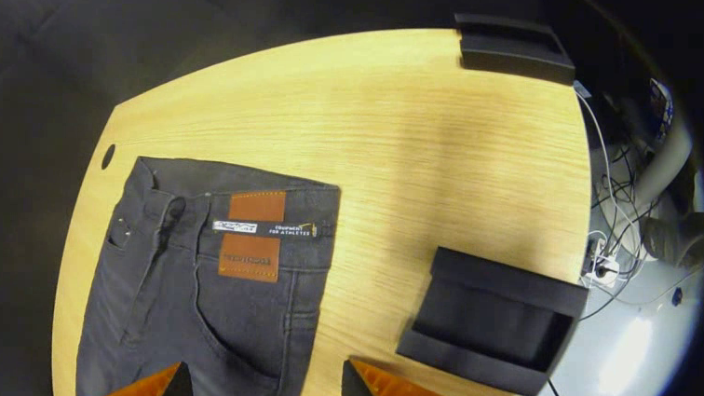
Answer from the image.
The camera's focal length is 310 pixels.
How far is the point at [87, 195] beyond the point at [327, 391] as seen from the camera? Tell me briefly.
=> Depth difference is 275mm.
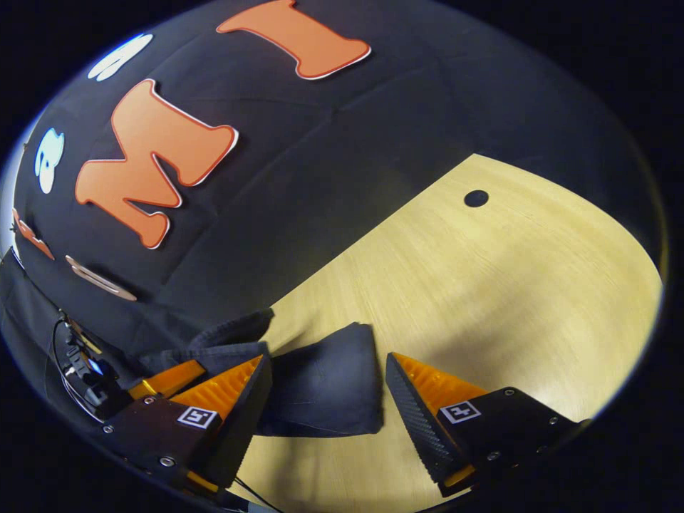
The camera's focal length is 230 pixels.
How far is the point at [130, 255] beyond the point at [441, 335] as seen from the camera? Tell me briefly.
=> Depth difference is 87mm.
